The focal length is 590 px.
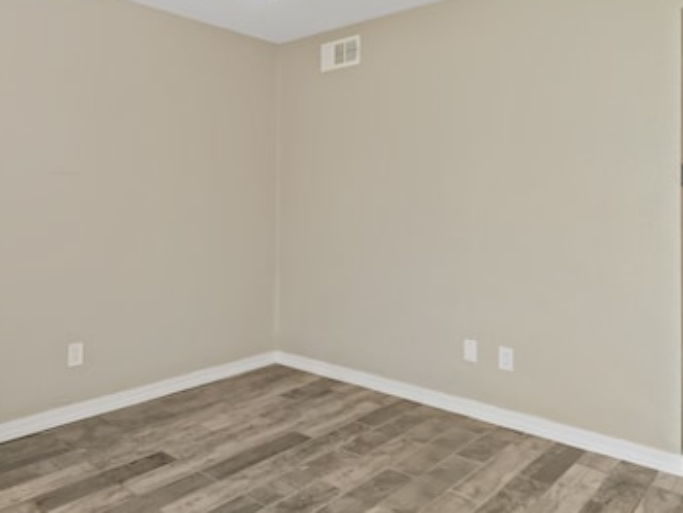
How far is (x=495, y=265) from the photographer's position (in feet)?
11.0

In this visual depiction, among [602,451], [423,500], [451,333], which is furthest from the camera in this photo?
[451,333]

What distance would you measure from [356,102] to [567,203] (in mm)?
1571

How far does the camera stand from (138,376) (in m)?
3.68

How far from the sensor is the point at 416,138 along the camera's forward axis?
11.9ft

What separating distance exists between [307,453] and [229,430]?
0.51m

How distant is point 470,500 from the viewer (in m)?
2.56

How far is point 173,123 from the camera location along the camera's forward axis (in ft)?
12.2

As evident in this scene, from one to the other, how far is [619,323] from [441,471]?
1.13 meters

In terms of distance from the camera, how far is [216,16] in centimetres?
367

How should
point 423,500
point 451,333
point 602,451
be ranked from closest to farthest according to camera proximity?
point 423,500
point 602,451
point 451,333

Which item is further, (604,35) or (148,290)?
(148,290)

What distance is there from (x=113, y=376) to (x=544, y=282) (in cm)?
254

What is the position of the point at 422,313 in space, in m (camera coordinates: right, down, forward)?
(0.50, 0.34, 3.71)

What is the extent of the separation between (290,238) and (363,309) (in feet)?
2.74

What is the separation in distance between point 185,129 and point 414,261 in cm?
172

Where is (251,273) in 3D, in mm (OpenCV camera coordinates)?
(-670, 108, 4341)

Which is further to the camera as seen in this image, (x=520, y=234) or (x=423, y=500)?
(x=520, y=234)

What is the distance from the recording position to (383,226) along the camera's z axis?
12.6 ft

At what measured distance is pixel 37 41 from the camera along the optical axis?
301 centimetres

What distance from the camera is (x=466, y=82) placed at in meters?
3.37

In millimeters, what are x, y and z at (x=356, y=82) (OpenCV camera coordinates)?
(97, -1188, 3887)

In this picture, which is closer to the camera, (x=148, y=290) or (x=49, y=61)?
(x=49, y=61)
